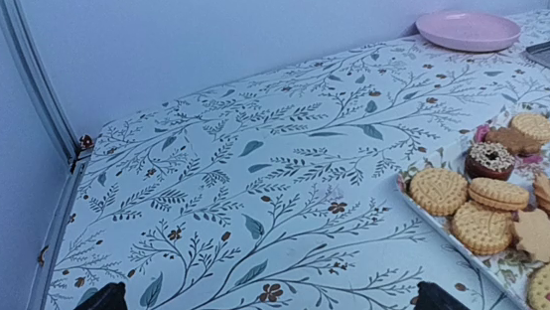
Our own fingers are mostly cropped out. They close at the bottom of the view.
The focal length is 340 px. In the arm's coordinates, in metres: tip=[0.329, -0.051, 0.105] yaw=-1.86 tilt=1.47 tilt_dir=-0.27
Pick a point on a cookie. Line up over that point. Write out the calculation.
Cookie: at (437, 189)
Going straight down, the gripper lands: below the image
Gap right in the image ≈ 0.109 m
Gap up in the image ≈ 0.126 m
Image right, in the arm's axes = (cos(yaw), sin(yaw)) = (cos(-1.86), sin(-1.86)) = (-0.285, -0.958)
Image up, in the arm's axes = (-sin(yaw), cos(yaw)) = (0.958, -0.285)
Move = gap right × image right + gap up × image up = 0.109 × (-0.285, -0.958) + 0.126 × (0.958, -0.285) = (0.090, -0.140) m
Goal = tip + move = (0.329, -0.051) + (0.090, -0.140) = (0.419, -0.191) m
Length of the move = √(0.090² + (-0.140)²) = 0.166 m
Already lined up (within 0.02 m)? 0.166 ≥ 0.02, so no
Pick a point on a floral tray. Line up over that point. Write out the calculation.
Floral tray: at (507, 268)
Going straight down, the gripper lands: below the image
Gap right in the image ≈ 0.136 m
Gap up in the image ≈ 0.049 m
Image right, in the arm's axes = (cos(yaw), sin(yaw)) = (cos(-1.86), sin(-1.86)) = (-0.285, -0.958)
Image up, in the arm's axes = (-sin(yaw), cos(yaw)) = (0.958, -0.285)
Move = gap right × image right + gap up × image up = 0.136 × (-0.285, -0.958) + 0.049 × (0.958, -0.285) = (0.008, -0.144) m
Goal = tip + move = (0.329, -0.051) + (0.008, -0.144) = (0.337, -0.195) m
Length of the move = √(0.008² + (-0.144)²) = 0.144 m
Already lined up (within 0.02 m)? 0.144 ≥ 0.02, so no
